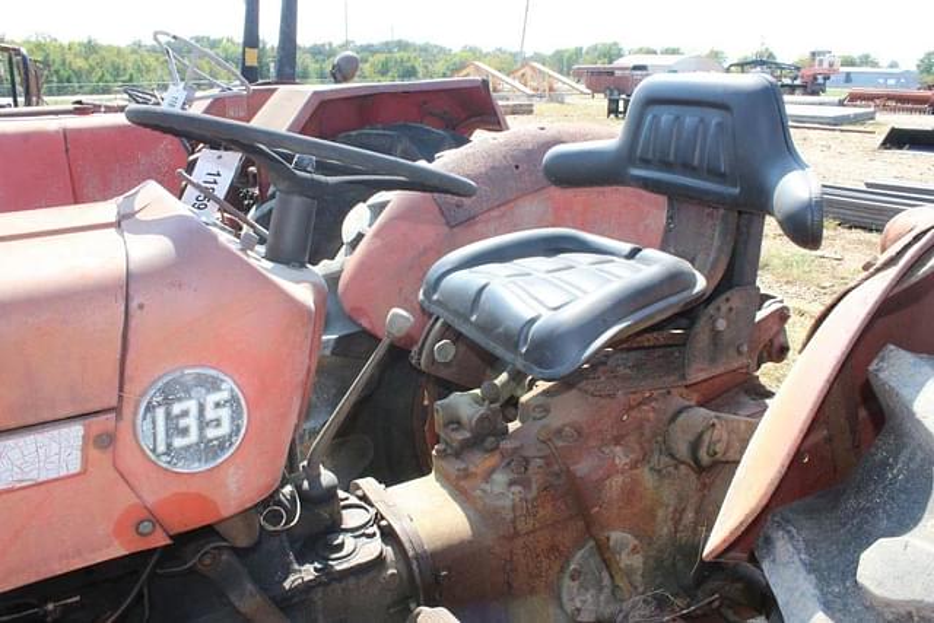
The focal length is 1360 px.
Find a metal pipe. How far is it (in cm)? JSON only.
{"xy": [291, 229], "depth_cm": 187.0}
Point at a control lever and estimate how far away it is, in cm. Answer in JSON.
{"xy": [313, 469], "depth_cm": 203.4}
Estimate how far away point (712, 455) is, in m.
2.271
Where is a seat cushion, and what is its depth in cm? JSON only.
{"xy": [556, 293], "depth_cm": 217.5}
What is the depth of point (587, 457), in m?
2.243
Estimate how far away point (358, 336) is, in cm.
275.9
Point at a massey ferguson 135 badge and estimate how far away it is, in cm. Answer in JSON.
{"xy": [191, 419], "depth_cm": 170.2}
